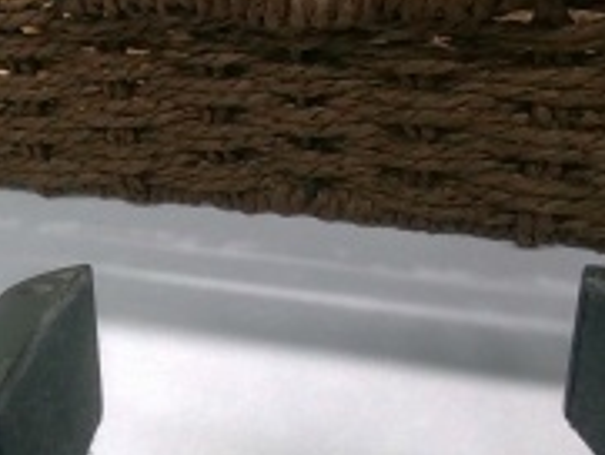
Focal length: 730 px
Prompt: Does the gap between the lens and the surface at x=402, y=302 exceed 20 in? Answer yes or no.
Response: No

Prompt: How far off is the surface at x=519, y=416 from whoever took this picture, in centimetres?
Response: 13.4 cm

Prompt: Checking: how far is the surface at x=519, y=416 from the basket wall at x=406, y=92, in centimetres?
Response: 6.8 cm

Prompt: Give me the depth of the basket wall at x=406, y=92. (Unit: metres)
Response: 0.152 m

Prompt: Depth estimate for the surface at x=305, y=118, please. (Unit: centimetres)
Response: 16.2 cm

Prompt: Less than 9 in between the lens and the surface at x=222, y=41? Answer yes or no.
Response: Yes

